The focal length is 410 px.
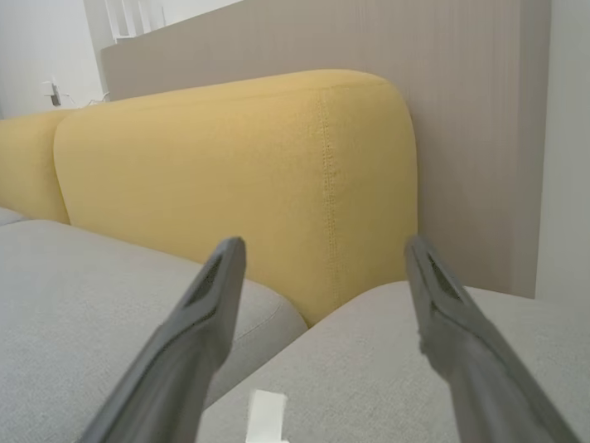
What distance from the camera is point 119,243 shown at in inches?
37.59

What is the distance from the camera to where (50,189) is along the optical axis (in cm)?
138.7

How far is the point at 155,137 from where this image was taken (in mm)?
894

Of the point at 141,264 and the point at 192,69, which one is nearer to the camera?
the point at 141,264

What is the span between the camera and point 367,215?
2.193 feet

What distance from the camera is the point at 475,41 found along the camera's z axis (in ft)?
2.247

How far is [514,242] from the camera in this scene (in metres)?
0.756

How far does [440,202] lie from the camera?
807 mm

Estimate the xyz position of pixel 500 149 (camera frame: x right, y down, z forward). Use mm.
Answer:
(376, -131, 712)

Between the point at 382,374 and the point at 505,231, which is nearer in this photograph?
the point at 382,374

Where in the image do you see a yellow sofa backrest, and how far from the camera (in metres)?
(239, 173), 0.719 metres

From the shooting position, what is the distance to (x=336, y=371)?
0.398 m

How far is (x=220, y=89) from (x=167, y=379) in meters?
0.807

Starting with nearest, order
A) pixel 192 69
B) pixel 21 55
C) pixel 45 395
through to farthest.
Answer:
pixel 45 395 → pixel 192 69 → pixel 21 55

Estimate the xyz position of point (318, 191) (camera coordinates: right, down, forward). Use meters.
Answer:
(0.038, -0.047, 0.626)

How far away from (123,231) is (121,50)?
0.754 meters

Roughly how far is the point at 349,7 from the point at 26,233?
0.969 metres

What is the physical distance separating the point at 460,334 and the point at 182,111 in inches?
33.34
